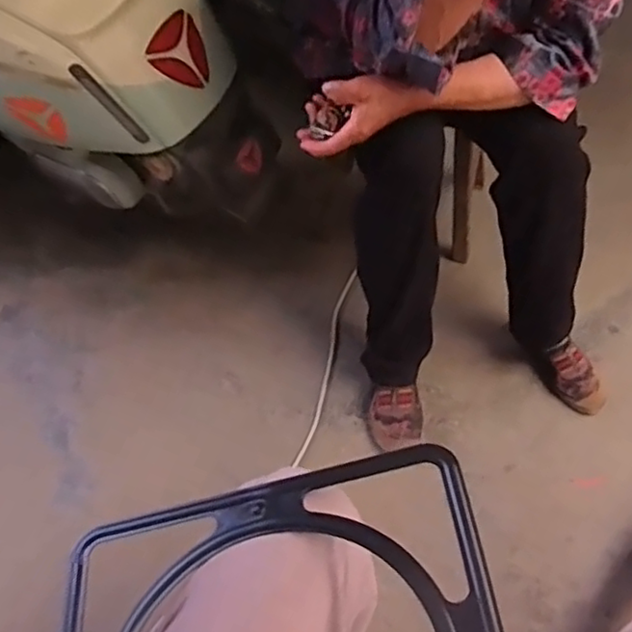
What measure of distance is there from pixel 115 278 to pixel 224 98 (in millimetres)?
488

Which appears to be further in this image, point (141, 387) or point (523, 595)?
point (141, 387)

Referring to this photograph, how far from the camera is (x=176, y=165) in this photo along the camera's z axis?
1094mm

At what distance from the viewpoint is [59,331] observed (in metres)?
1.327

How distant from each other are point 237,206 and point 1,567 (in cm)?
74.3

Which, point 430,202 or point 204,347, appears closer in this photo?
point 430,202

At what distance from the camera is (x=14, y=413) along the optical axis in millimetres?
1204

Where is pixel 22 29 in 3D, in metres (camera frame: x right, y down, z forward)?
(-0.402, -0.389, 1.009)

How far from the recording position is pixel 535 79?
806 mm

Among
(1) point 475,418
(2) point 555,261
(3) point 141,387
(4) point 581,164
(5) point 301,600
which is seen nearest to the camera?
(5) point 301,600

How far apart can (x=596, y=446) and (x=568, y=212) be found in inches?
15.47

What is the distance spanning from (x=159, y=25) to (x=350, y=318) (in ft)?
1.823

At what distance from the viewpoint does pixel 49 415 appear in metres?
1.197

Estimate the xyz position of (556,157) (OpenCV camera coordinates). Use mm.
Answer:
(329, -209, 871)

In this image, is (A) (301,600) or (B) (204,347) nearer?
(A) (301,600)

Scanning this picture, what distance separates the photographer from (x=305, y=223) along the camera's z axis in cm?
132.9

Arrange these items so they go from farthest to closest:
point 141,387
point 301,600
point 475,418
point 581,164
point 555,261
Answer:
1. point 141,387
2. point 475,418
3. point 555,261
4. point 581,164
5. point 301,600

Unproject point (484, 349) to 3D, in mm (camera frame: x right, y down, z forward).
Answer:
(323, 68, 1190)

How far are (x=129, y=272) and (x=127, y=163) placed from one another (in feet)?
0.894

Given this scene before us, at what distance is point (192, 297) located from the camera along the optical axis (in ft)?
4.348

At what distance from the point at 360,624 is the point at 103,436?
0.731 m

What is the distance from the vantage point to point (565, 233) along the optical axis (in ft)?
3.089

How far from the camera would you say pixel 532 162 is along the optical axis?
893mm
